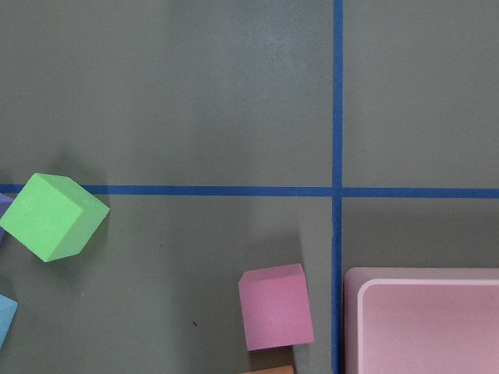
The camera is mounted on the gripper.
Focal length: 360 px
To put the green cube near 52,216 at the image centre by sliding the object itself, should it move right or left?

right

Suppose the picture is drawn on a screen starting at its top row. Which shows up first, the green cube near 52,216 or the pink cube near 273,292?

the green cube

